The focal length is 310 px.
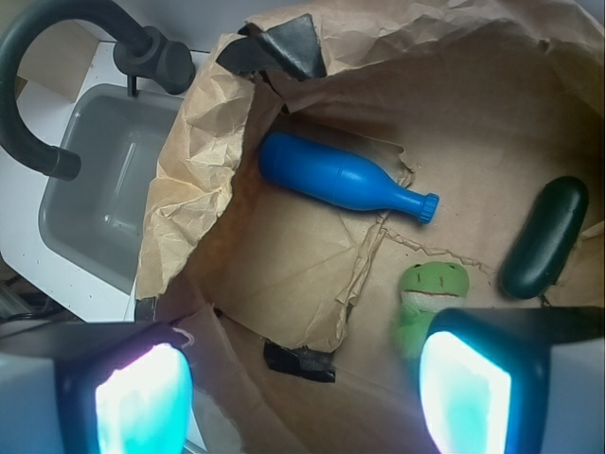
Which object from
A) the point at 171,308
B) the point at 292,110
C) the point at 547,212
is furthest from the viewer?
the point at 292,110

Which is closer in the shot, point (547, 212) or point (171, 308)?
point (171, 308)

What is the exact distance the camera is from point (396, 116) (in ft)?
0.658

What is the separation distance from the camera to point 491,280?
0.182 m

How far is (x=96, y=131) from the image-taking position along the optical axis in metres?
0.318

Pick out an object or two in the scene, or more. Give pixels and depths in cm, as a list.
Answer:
- sink (104, 189): 33.3 cm
- green frog toy (428, 294): 16.3 cm
- bottle (338, 181): 18.7 cm
- paper bag (204, 133): 12.4 cm

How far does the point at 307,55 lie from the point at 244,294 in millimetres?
159

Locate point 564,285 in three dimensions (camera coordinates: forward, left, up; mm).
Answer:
(164, -157, -30)

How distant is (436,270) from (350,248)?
0.055 meters

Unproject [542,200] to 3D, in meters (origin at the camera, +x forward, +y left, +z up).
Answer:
(0.168, -0.145, 0.018)

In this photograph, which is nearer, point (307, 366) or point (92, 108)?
point (307, 366)

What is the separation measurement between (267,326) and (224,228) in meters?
0.074

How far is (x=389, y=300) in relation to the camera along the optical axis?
0.643 feet

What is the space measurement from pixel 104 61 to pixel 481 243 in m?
0.396

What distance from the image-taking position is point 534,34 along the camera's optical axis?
0.109 metres

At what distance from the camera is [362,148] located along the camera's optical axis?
0.659 feet

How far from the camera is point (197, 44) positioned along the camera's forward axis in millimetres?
263

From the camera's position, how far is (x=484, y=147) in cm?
18.7
